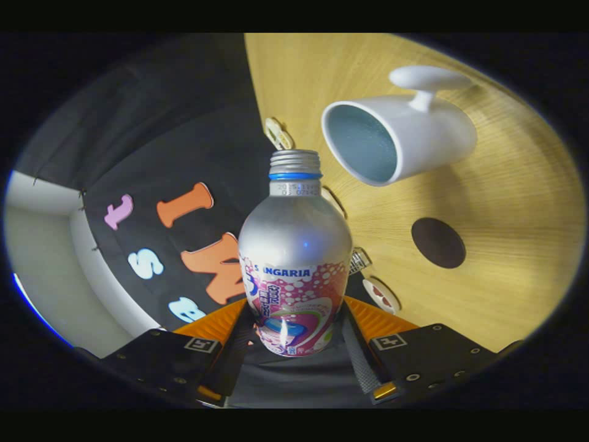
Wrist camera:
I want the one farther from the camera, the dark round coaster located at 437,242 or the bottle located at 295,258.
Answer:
The dark round coaster.
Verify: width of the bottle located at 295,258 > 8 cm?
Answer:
No.
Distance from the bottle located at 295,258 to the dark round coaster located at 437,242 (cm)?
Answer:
21.3 cm.
